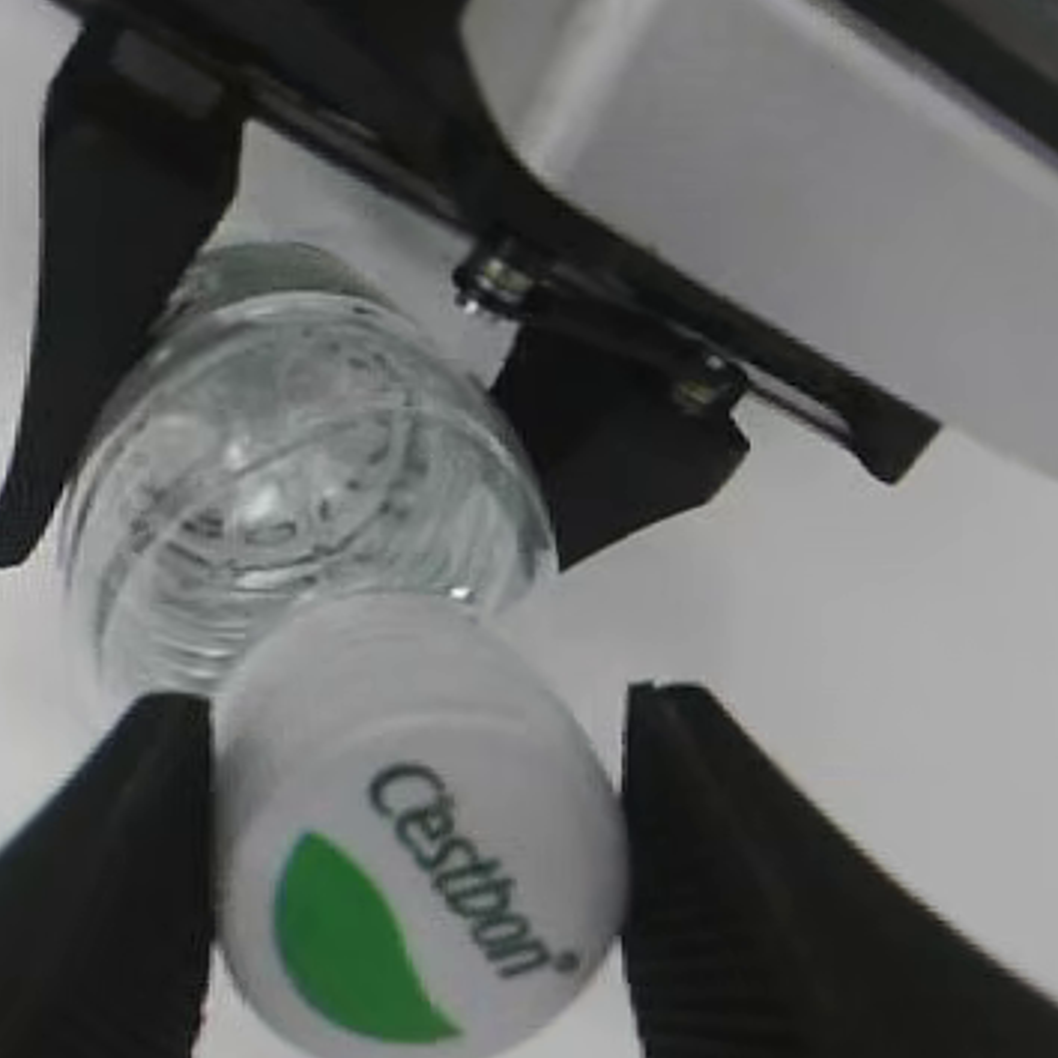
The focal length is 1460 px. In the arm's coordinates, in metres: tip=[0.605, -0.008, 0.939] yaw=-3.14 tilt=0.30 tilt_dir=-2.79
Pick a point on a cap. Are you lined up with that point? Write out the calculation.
Cap: at (413, 877)
Going straight down, the gripper lands at: (430, 805)
Error right in the image ≈ -0.007 m
Error up in the image ≈ 0.005 m (measured in the arm's xy plane; from this camera angle, the point appears below the landing spot)
Image right, in the arm's axes = (cos(yaw), sin(yaw)) = (cos(-3.14), sin(-3.14)) = (-1.000, -0.002)
Image up, in the arm's axes = (-sin(yaw), cos(yaw)) = (0.002, -1.000)
Move = error right * image right + error up * image up = -0.007 * (-1.000, -0.002) + 0.005 * (0.002, -1.000) = (0.007, -0.005) m
Goal = tip + move = (0.605, -0.008) + (0.007, -0.005) = (0.612, -0.013) m
Distance to move = sqrt(0.007^2 + (-0.005)^2) = 0.009 m
Lined up (within 0.02 m)? 0.009 < 0.02, so yes
